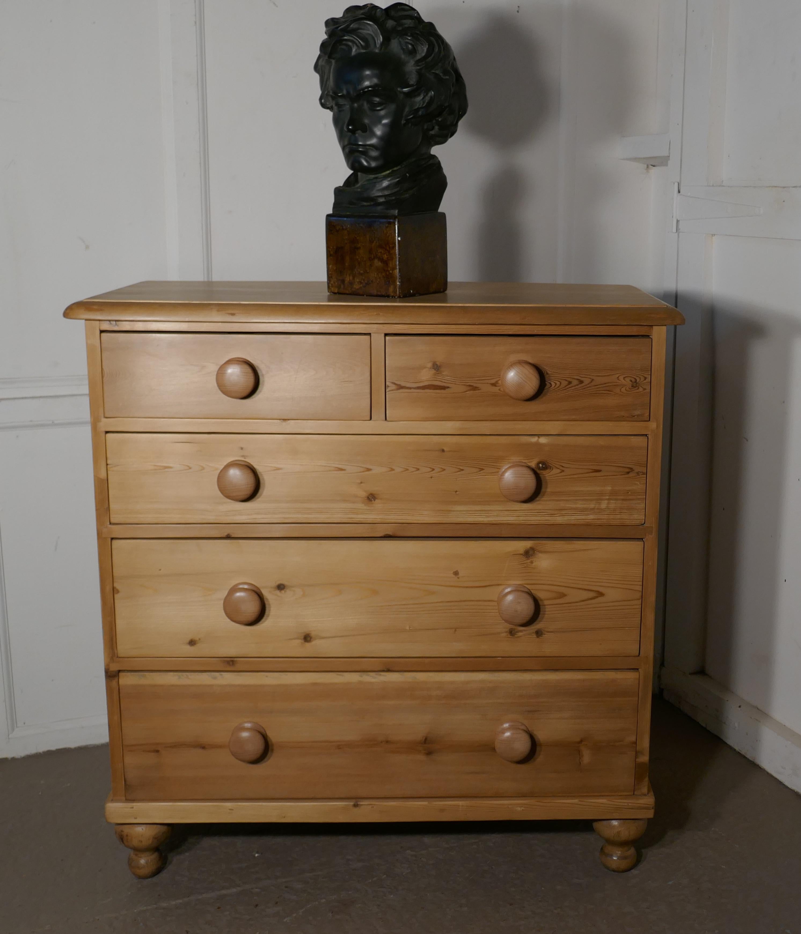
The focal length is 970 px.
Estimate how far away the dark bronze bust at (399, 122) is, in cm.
179.6
